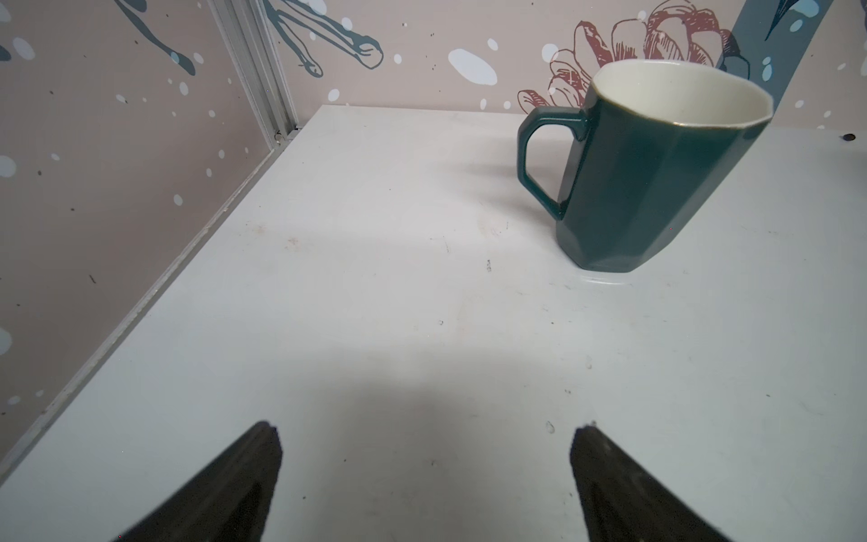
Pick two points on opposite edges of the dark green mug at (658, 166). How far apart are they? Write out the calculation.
Physical span ≈ 8.6 cm
Endpoints: (584, 103), (702, 204)
Apparent span = √((702 - 584)² + (204 - 103)²) = 155 px
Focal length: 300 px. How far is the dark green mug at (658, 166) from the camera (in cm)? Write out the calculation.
Distance = focal length · physical span / apparent span = 300 · 8.6 / 155 = 16.6 cm
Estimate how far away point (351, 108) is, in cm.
42.3
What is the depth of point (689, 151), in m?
0.147
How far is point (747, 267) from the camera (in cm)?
22.2
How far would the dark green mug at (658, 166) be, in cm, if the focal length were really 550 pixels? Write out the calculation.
Distance = focal length · physical span / apparent span = 550 · 8.6 / 155 = 30.5 cm
